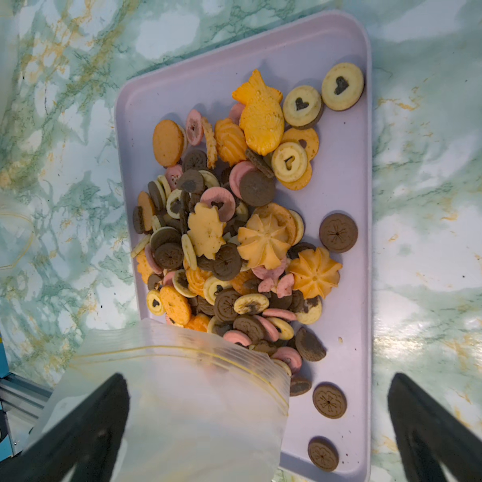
gripper tip distance to the lilac tray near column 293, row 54: 22.8cm
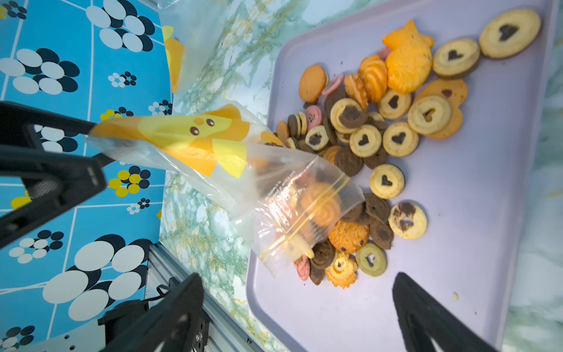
gripper tip distance to the tray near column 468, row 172: 16.1cm
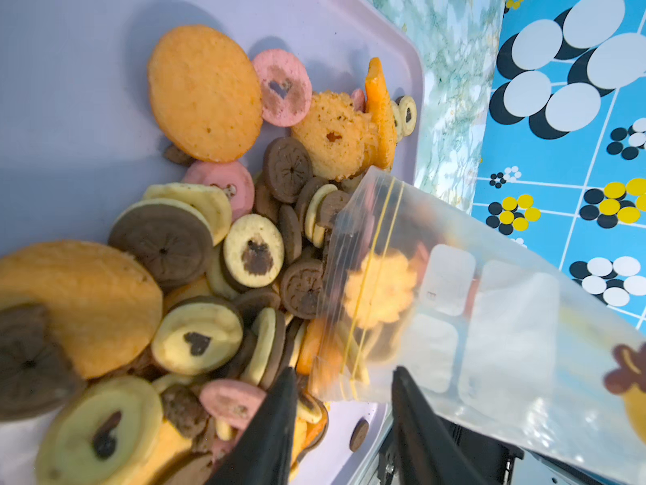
gripper tip distance to the tray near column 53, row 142: 11.4cm
